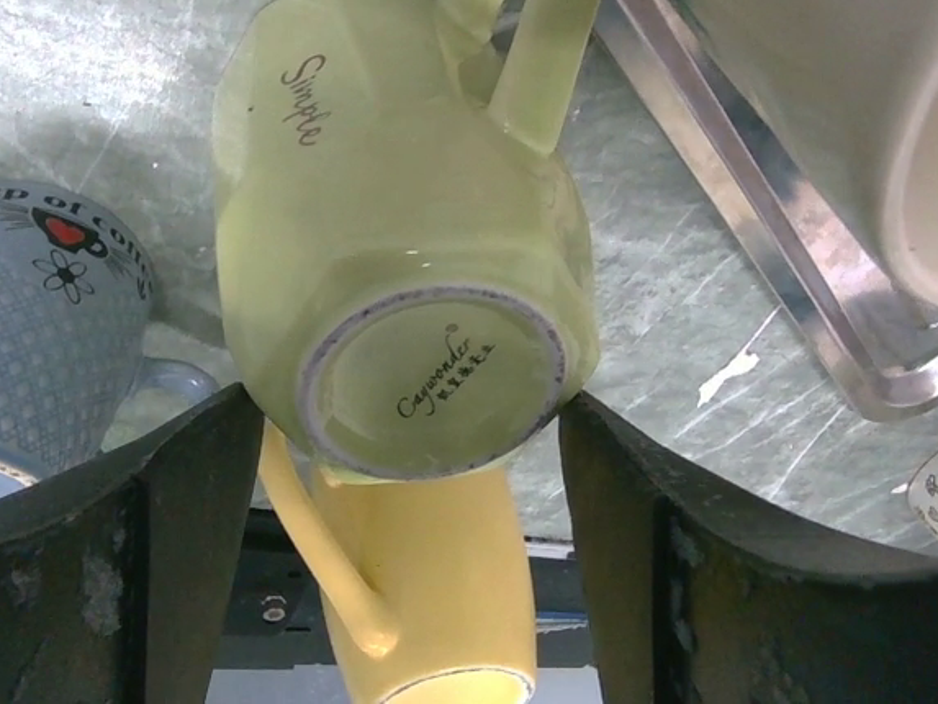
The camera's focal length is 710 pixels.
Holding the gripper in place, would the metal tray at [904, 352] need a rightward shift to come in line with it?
nope
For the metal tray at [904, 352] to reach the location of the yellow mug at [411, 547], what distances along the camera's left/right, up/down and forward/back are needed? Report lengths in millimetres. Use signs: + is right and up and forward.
[-220, -60, -85]
